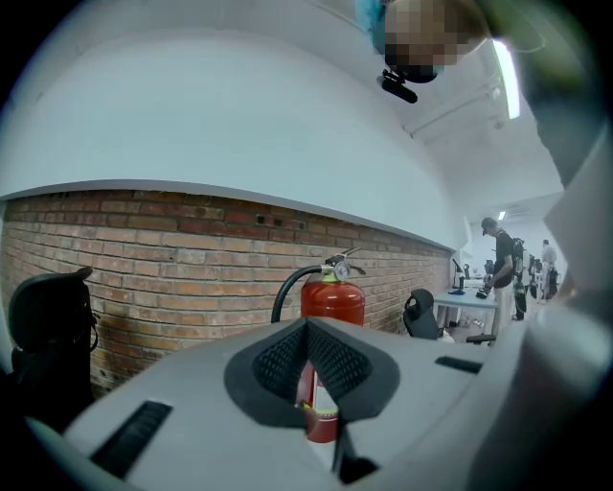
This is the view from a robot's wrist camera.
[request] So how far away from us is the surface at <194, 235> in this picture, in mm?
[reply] approximately 478 millimetres
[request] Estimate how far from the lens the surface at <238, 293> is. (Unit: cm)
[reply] approximately 53.4 centimetres
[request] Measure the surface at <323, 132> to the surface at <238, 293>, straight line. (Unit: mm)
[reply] approximately 840 millimetres
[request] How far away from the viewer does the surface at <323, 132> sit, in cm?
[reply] approximately 61.0 centimetres
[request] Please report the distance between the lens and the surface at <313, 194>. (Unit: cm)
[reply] approximately 56.0 centimetres
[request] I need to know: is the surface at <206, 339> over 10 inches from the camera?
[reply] yes
